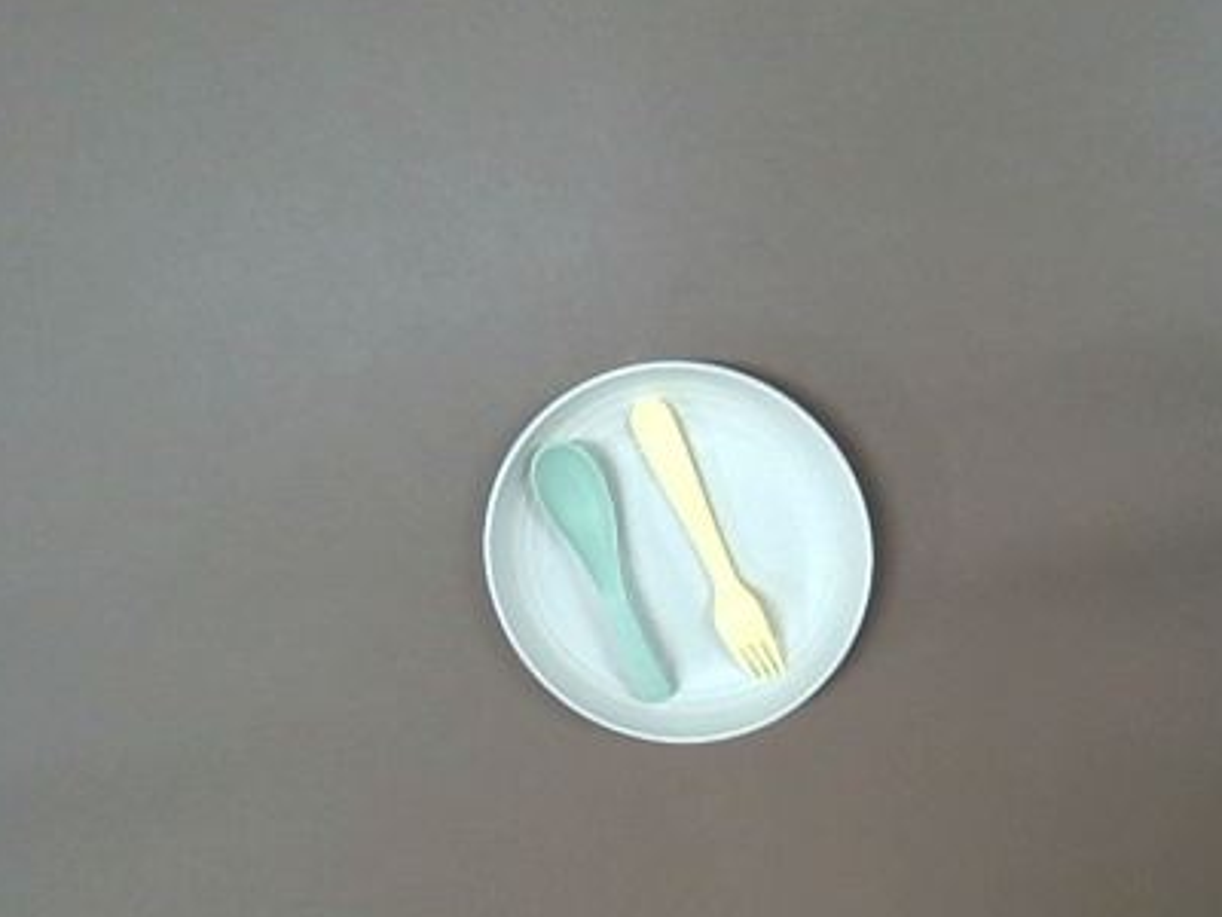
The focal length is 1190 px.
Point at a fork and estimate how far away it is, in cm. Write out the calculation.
Location: (746, 637)
Endpoints: (642, 402), (767, 678)
Apparent size = √((767 - 642)² + (678 - 402)²) = 303 px
Actual size ≈ 15.6 cm
Depth = focal length · actual size / apparent size = 1190 · 15.6 / 303 = 61.3 cm
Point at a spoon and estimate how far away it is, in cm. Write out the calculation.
Location: (569, 484)
Endpoints: (551, 444), (671, 692)
Apparent size = √((671 - 551)² + (692 - 444)²) = 276 px
Actual size ≈ 14.3 cm
Depth = focal length · actual size / apparent size = 1190 · 14.3 / 276 = 61.7 cm
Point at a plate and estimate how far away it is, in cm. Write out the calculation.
Location: (786, 499)
Endpoints: (484, 551), (872, 551)
Apparent size = 872 - 484 = 388 px
Actual size ≈ 20.0 cm
Depth = focal length · actual size / apparent size = 1190 · 20.0 / 388 = 61.3 cm
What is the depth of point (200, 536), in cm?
62.6
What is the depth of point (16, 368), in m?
0.606
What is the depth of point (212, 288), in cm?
59.3
